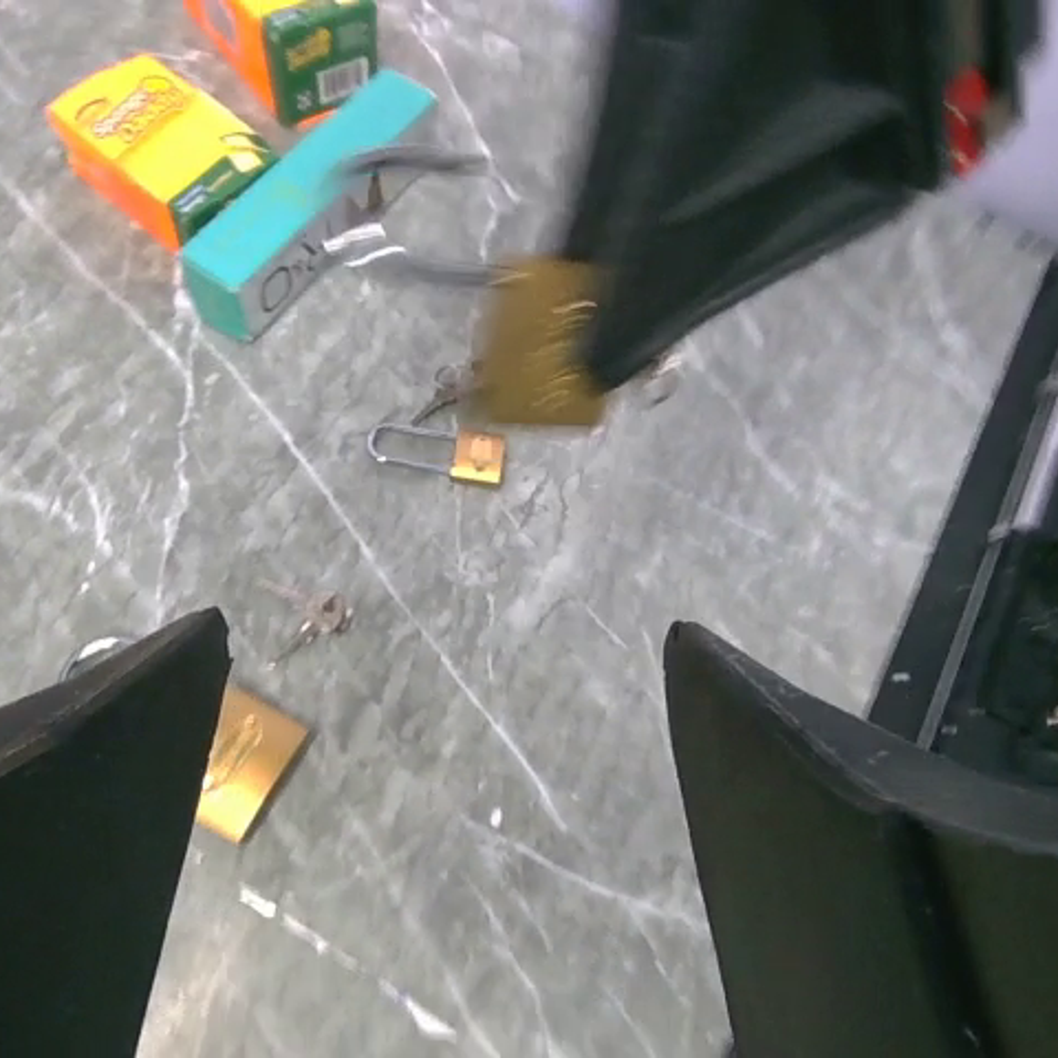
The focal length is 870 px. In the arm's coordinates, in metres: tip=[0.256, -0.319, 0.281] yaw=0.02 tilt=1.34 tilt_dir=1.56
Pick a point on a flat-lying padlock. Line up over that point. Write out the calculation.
Flat-lying padlock: pixel (474, 463)
Where the gripper would land: (412, 837)
Gap right in the picture ~ 0.025 m
Gap up in the picture ~ 0.186 m
Picture right, in the arm's axes = (cos(yaw), sin(yaw)) = (cos(0.02), sin(0.02)) = (1.000, 0.020)
Picture up, in the arm's axes = (-sin(yaw), cos(yaw)) = (-0.020, 1.000)
Move = gap right * picture right + gap up * picture up = 0.025 * (1.000, 0.020) + 0.186 * (-0.020, 1.000) = (0.021, 0.186) m
Target = tip + move = (0.256, -0.319) + (0.021, 0.186) = (0.277, -0.133) m
Distance to move = sqrt(0.021**2 + 0.186**2) = 0.187 m
Lined up before moving (within 0.02 m)? 0.187 >= 0.02, so no
